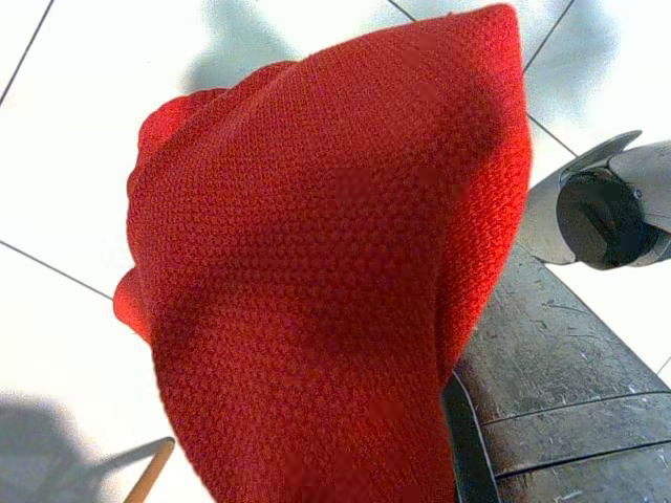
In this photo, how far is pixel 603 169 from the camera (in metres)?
0.32

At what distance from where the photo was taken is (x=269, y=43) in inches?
22.69

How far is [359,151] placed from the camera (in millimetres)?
64

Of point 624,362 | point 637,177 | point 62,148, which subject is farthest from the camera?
point 62,148

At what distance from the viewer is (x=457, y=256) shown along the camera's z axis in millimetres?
63

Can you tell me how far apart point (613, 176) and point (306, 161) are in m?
0.32

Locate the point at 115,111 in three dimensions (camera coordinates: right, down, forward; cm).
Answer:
(-29.3, -18.4, 56.4)

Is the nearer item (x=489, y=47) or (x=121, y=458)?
(x=489, y=47)

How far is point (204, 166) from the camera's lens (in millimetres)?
74

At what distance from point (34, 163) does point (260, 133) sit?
636 mm

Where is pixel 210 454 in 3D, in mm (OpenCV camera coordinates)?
(-18, 29, 60)

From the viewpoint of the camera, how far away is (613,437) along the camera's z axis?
0.300 ft

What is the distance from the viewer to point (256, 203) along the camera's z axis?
0.07 m

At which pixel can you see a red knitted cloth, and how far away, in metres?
(316,272), 0.060 metres

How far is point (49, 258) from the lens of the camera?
1.944 feet

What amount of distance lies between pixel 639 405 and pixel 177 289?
0.340 feet

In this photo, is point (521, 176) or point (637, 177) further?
point (637, 177)

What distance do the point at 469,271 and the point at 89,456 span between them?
0.80m
